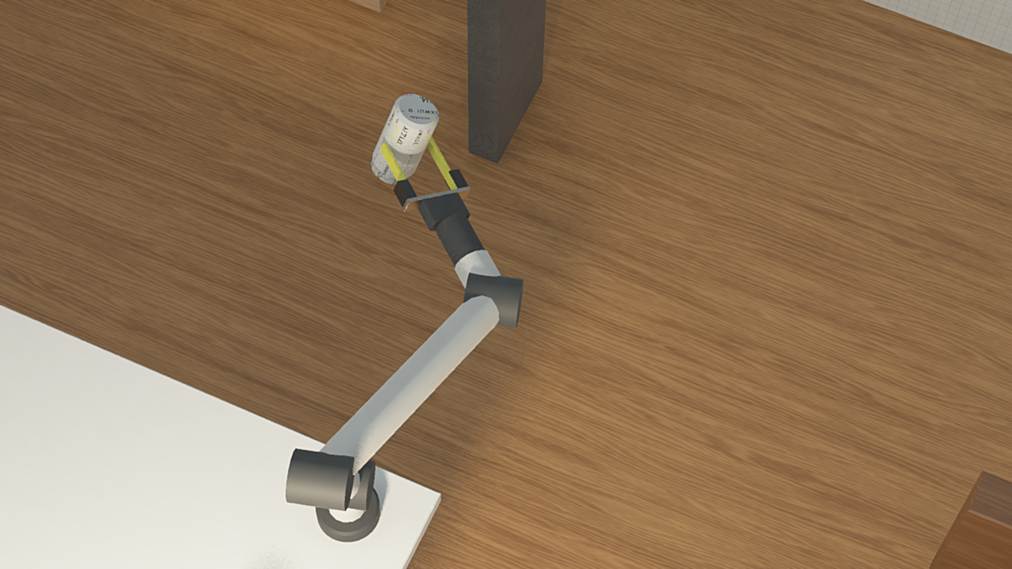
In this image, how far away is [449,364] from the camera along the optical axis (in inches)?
108.85

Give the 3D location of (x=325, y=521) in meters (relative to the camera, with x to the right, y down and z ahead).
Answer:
(-0.264, 0.346, 2.911)

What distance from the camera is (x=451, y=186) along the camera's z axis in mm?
2980

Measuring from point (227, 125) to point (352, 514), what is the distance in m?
1.37

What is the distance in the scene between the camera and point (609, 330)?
382.5 centimetres

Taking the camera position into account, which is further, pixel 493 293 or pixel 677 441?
pixel 677 441

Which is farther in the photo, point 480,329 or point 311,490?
point 480,329

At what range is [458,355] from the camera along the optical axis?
277.8 cm

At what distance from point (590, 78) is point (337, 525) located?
58.57 inches

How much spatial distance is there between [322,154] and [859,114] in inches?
43.17

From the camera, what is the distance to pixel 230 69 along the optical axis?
410.7cm

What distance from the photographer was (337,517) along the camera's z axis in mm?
2903

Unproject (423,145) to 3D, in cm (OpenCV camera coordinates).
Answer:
(-12.3, -20.7, 297.6)

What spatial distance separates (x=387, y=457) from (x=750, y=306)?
0.76 m

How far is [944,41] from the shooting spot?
4.16 meters

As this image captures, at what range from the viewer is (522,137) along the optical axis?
13.238 feet

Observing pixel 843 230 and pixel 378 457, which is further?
pixel 843 230

